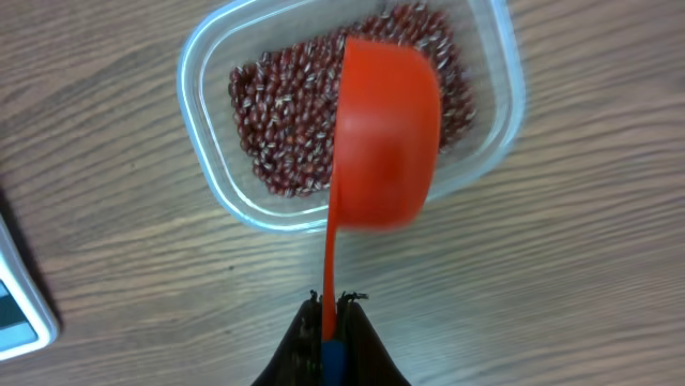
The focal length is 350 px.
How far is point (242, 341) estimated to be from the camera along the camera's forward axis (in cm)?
26.4

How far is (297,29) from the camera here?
210 mm

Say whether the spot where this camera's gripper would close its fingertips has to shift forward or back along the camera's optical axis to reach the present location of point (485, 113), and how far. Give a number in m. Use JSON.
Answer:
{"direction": "forward", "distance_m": 0.086}

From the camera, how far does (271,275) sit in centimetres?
25.5

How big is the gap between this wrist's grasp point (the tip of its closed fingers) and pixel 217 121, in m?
0.13

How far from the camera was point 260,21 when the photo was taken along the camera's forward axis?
0.19 metres

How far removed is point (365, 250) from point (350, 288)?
0.03 meters

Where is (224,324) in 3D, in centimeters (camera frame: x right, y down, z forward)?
(-8.7, 10.1, 26.2)

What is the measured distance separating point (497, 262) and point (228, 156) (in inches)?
7.72

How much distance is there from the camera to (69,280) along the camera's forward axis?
0.26 meters

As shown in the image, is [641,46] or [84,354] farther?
[84,354]

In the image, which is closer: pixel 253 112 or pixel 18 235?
pixel 253 112

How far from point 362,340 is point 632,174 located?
0.26 metres

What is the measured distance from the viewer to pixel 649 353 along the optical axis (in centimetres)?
25.2

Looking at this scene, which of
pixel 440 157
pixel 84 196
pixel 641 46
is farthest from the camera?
pixel 84 196

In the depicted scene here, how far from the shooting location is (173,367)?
0.883 ft

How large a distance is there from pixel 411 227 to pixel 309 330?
182 mm

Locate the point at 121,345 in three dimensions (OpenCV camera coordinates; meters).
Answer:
(-0.170, 0.120, 0.268)

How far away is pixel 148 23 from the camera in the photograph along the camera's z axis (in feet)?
0.77

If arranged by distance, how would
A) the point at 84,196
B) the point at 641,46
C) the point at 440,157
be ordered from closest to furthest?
the point at 440,157 < the point at 641,46 < the point at 84,196

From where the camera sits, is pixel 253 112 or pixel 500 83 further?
pixel 253 112

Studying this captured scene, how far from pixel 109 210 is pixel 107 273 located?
49 mm

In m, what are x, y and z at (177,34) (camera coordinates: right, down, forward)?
(-0.110, -0.106, 0.234)

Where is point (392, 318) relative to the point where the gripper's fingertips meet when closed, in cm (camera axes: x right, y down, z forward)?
(3.9, 5.9, 16.1)

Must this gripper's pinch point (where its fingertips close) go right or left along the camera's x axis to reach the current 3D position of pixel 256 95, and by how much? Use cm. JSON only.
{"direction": "left", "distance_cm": 4.9}

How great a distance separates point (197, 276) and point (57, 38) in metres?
0.19

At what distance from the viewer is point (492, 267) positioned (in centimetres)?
24.8
